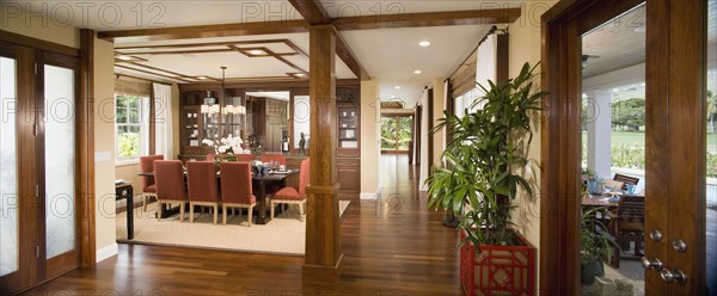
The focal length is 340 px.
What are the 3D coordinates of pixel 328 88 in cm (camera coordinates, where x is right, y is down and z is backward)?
(-27, -52, -298)

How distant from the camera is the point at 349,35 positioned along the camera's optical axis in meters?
3.67

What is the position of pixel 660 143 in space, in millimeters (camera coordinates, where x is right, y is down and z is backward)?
(1205, -17, -1352)

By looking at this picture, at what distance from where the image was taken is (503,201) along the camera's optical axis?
2.78 meters

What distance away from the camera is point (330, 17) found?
9.80 ft

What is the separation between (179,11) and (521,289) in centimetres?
349

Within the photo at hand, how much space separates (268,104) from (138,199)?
4154 mm

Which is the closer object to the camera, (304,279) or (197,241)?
(304,279)

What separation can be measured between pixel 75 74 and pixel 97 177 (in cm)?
100

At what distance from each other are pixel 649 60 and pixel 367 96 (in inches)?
214

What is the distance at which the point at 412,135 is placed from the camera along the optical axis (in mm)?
15266

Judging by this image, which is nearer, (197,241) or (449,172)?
(449,172)

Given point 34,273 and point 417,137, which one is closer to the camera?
point 34,273

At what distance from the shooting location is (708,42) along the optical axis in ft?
3.91

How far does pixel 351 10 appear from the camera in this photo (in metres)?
2.85

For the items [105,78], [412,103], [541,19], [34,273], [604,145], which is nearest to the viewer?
[604,145]

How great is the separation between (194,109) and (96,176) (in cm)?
435

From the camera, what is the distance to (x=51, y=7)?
8.98 feet

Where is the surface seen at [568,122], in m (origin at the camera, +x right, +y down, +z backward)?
(1.33, -0.16, -2.15)

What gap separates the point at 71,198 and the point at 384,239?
3.22 meters

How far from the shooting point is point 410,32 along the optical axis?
355 centimetres

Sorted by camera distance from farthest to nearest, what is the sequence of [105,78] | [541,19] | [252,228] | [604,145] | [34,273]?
[252,228] > [105,78] > [34,273] > [541,19] > [604,145]

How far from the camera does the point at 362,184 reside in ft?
22.4
